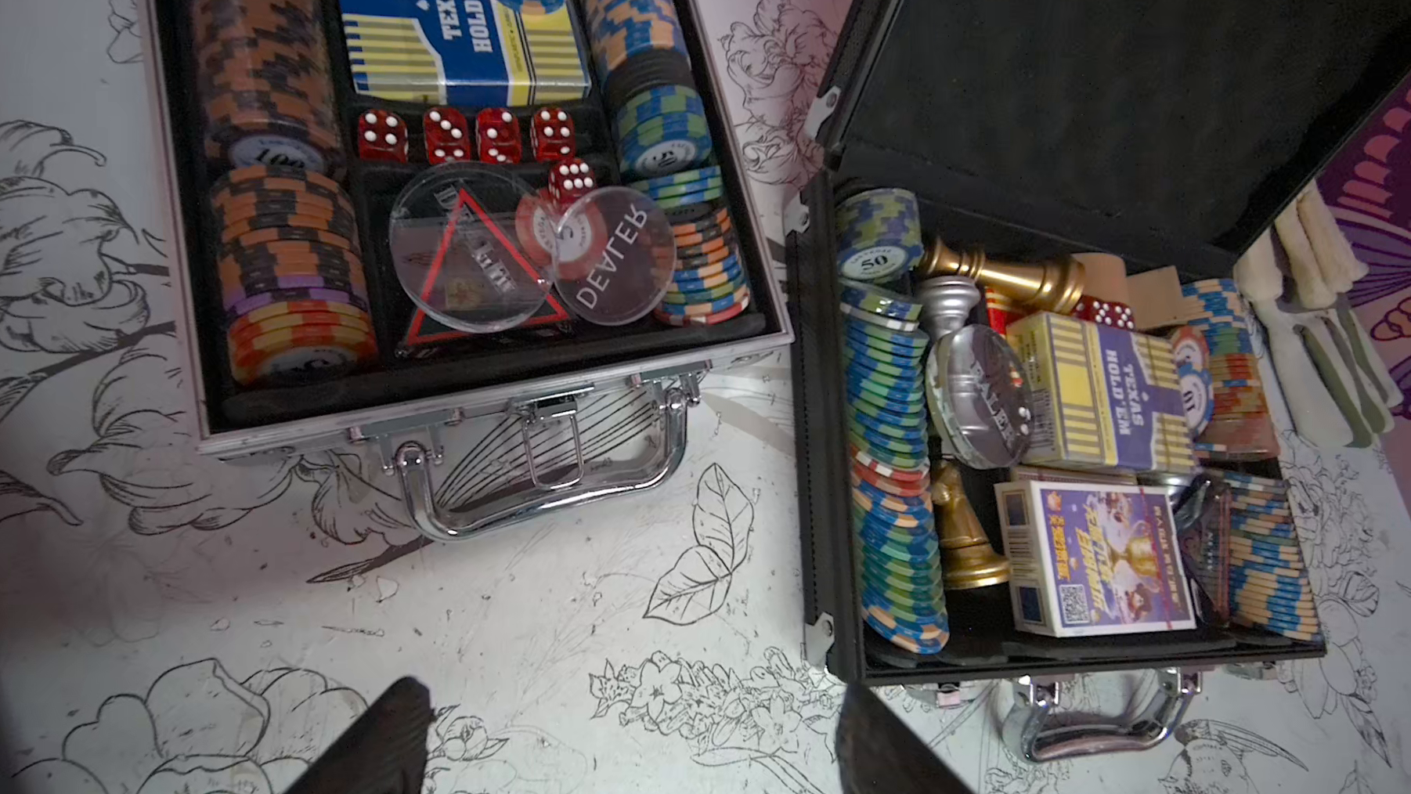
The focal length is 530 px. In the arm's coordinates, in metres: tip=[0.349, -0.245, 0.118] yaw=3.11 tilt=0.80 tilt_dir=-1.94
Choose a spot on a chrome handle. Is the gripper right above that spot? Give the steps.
Chrome handle: pixel (1037, 742)
Spot straight below the gripper: (542, 638)
Offset right in the picture ~ 0.225 m
Offset up in the picture ~ -0.049 m
Picture right, in the arm's axes = (cos(yaw), sin(yaw)) = (cos(3.11), sin(3.11)) = (-1.000, 0.032)
Picture up, in the arm's axes = (-sin(yaw), cos(yaw)) = (-0.032, -1.000)
Move = offset right * picture right + offset up * picture up = 0.225 * (-1.000, 0.032) + (-0.049) * (-0.032, -1.000) = (-0.223, 0.056) m
New position = tip + move = (0.349, -0.245) + (-0.223, 0.056) = (0.126, -0.189) m
Distance to move = sqrt((-0.223)**2 + 0.056**2) = 0.230 m
Lined up (within 0.02 m)? 0.230 >= 0.02, so no
